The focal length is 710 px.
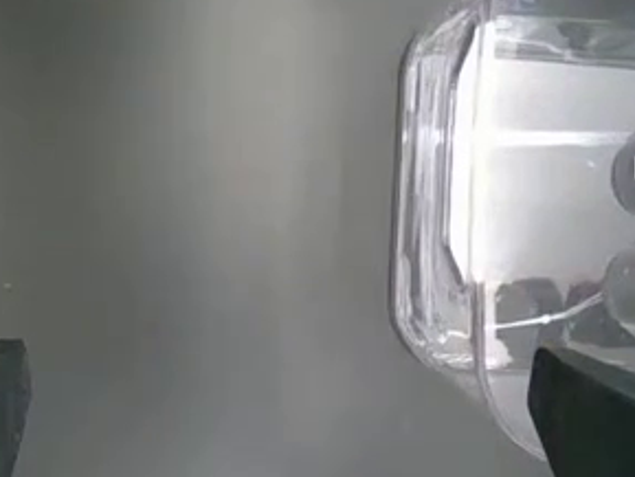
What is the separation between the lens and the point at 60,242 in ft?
0.912

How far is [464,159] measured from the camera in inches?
8.42

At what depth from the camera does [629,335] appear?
1.057 ft

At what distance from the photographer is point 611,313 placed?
321mm

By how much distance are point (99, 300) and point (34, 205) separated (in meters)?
0.047

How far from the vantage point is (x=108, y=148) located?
283 millimetres

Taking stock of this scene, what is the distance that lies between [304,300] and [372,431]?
0.062 metres

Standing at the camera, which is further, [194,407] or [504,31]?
[504,31]

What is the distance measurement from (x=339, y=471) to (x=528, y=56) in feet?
0.629

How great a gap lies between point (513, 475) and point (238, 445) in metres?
0.117

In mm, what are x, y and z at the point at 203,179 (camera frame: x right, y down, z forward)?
(-48, -24, 290)

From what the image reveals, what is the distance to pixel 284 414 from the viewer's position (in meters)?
0.294

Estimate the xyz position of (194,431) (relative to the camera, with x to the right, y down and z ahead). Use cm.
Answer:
(-5.1, 7.9, 28.7)

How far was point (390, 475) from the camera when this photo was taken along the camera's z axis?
30.2cm

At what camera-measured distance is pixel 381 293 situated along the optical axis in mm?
303

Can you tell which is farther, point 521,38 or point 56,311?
point 521,38

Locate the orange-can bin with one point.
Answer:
(444,286)
